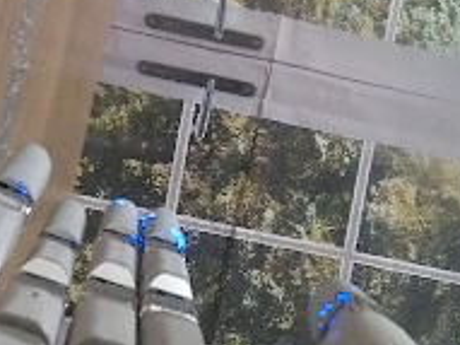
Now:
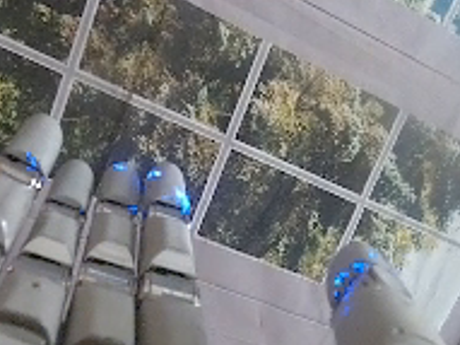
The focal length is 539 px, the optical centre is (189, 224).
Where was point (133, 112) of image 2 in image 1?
[240, 246]
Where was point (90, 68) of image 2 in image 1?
[188, 211]
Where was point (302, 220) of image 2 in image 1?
[453, 327]
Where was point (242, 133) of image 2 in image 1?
[362, 244]
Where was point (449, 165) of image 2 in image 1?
out of view
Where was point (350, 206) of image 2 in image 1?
out of view
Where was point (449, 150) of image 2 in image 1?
out of view
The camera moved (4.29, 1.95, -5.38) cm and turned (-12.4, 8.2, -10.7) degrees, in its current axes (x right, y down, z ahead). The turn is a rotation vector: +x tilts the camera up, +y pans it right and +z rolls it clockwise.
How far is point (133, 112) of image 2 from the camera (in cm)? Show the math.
Same point in image 1: (240, 246)
Lens distortion: small, but non-square pixels can throw off triangulation
Depth ≈ 60.9 cm
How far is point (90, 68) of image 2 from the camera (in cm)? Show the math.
Same point in image 1: (188, 211)
Lens distortion: small, but non-square pixels can throw off triangulation
Depth ≈ 59.1 cm
